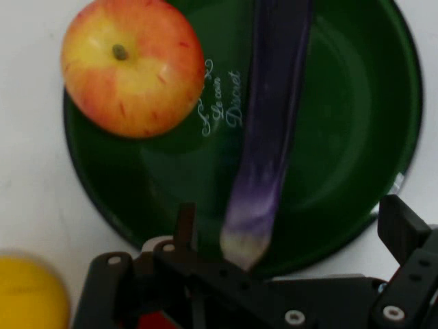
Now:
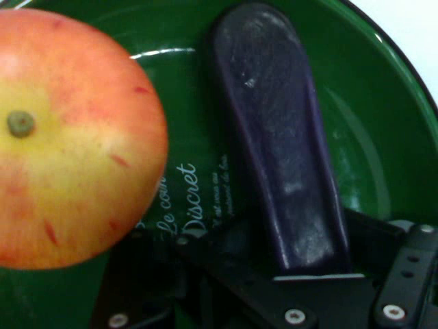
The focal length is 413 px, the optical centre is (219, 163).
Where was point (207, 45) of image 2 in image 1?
out of view
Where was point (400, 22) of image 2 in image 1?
out of view
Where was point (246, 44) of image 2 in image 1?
out of view
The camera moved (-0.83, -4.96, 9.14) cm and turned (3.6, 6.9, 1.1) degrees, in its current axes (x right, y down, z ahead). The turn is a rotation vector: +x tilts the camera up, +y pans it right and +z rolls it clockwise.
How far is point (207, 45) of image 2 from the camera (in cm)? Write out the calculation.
Same point in image 1: out of view, so can't triangulate
Depth by eye ≈ 16.3 cm
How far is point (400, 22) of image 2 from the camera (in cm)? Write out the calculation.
Same point in image 1: out of view, so can't triangulate
Depth by eye ≈ 19.5 cm
